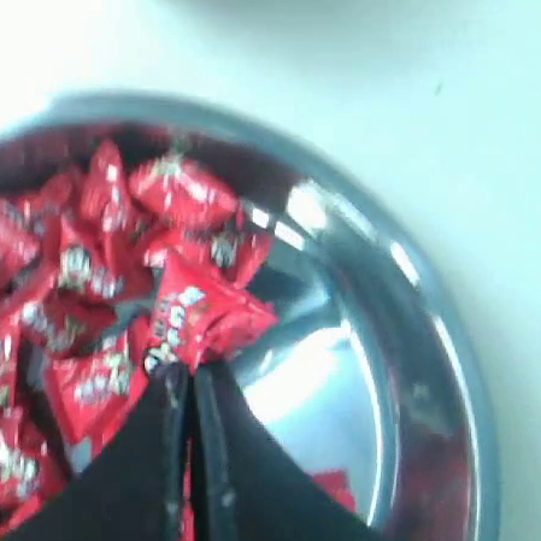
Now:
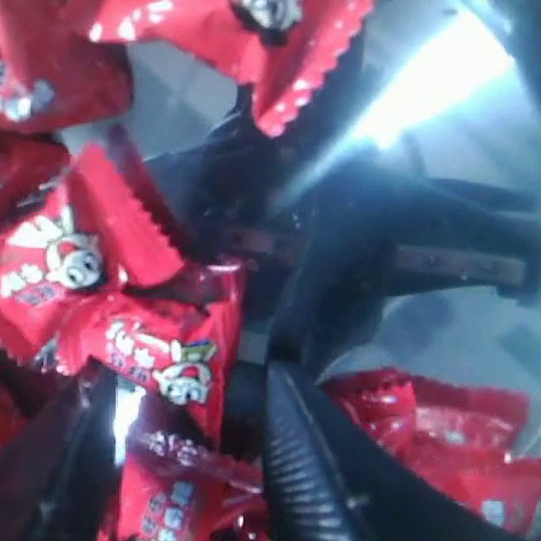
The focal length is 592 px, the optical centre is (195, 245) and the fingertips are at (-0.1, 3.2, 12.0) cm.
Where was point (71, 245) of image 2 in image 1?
[124, 364]
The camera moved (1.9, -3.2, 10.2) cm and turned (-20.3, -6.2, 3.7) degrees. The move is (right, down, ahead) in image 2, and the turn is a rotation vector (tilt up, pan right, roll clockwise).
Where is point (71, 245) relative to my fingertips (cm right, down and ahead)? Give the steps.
In image 1: (124, 364)
Lens distortion: small
Corrected for the turn = (124, 364) rotated by (20.3, 6.2, -3.7) degrees = (190, 154)
Parallax in x = 190 - 71 = 119 px
Pixels from centre = 190 - 195 = -5 px
Depth = (focal length * move right - pixels from centre * move ahead) / parallax = (592 * 1.9 - (-5) * 10.2) / 119 = (1124.8 - (-51)) / 119 = 1175.8 / 119 = 9.9 cm
Right of the camera = (x - centre x) * depth / focal length = (71 - 195) * 9.9 / 592 = -2.1 cm
Down from the camera = (y - centre y) * depth / focal length = (245 - 245) * 9.9 / 592 = 0.0 cm
Offset = (right, down, depth) - fingertips = (-2.1, 0.0, 9.9) - (-0.1, 3.2, 12.0) = (-2.0, -3.2, -2.1) cm
Between the fingers? no
